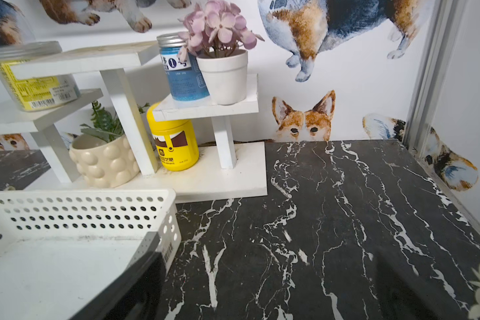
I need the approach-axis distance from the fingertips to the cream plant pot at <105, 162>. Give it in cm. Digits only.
25.8

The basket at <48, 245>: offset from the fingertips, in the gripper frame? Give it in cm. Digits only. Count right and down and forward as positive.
(-32.8, 19.5, 16.0)

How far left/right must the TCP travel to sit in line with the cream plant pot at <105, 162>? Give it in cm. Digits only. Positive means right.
-28.4

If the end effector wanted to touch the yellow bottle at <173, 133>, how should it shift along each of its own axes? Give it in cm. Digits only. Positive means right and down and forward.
(-17.2, 8.6, 29.1)

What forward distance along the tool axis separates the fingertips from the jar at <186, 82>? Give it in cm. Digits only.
25.3

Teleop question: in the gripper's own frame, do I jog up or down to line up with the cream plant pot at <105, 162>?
down

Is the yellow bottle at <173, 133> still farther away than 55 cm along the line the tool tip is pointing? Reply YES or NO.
NO

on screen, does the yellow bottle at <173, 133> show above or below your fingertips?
above

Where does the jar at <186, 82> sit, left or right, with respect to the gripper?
left

